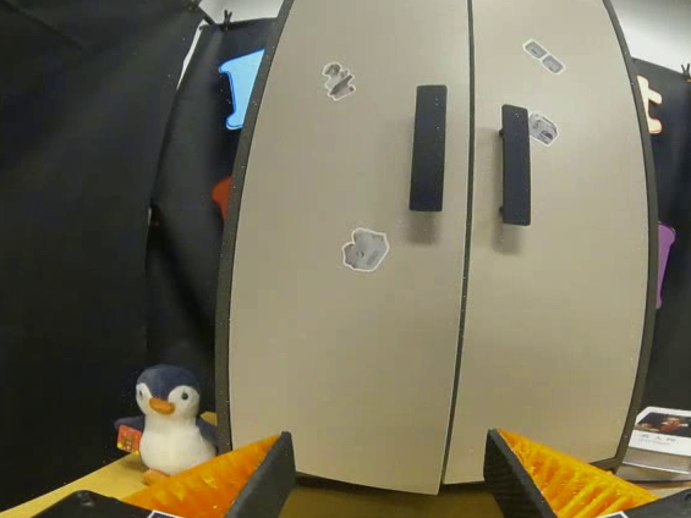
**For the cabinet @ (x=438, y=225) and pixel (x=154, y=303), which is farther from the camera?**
Pixel (x=154, y=303).

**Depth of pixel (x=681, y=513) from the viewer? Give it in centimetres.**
4.5 centimetres.

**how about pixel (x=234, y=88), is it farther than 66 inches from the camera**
Nope.

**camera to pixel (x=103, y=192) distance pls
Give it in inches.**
32.4 inches.

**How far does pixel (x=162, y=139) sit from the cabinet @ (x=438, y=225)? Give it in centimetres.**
97.9 centimetres.

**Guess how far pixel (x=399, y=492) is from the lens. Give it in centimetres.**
50.6 centimetres.

